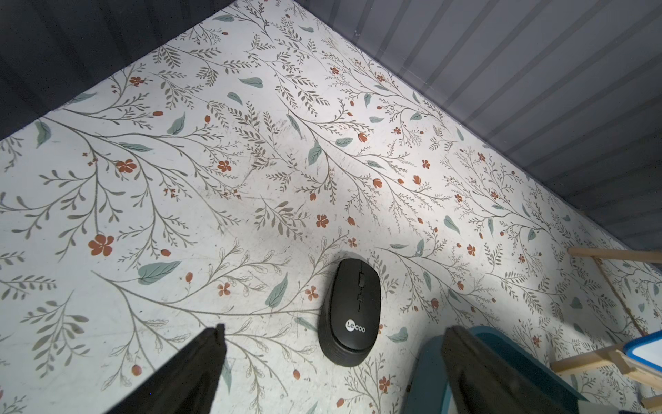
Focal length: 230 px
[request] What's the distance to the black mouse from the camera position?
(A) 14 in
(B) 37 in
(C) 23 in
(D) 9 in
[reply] D
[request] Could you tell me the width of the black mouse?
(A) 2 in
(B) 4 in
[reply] A
